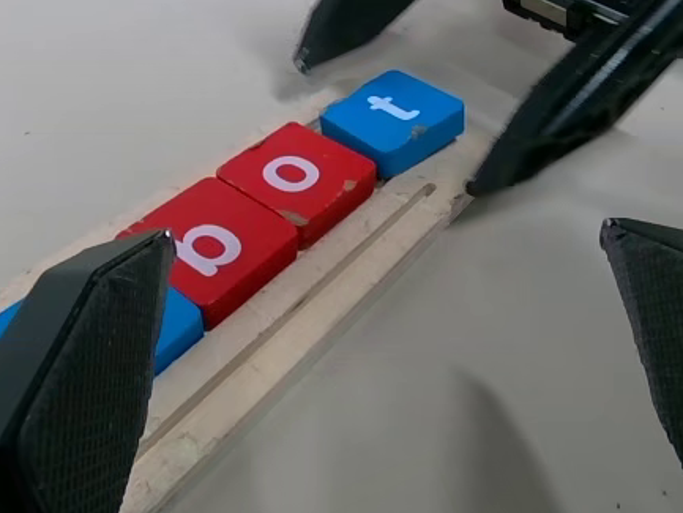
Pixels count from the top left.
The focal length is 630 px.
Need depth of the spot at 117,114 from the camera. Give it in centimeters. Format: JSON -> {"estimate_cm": 19.8}
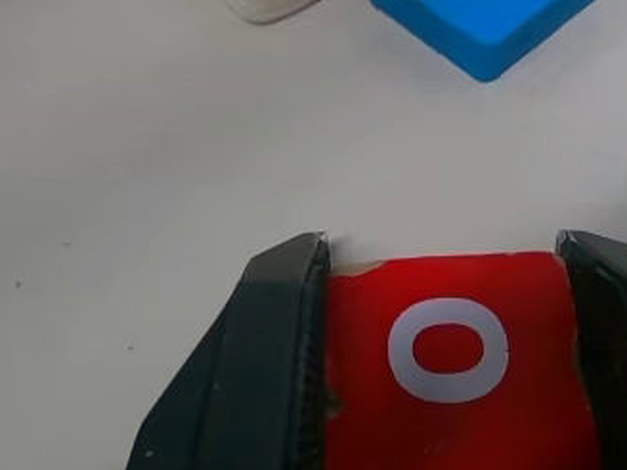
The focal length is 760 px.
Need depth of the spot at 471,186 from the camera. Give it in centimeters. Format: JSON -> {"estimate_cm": 11.5}
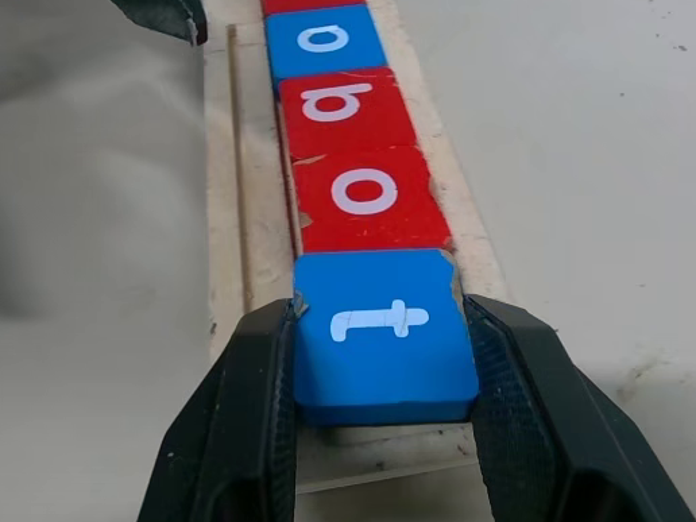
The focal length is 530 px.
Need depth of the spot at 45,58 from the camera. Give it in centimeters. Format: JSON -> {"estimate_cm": 17.3}
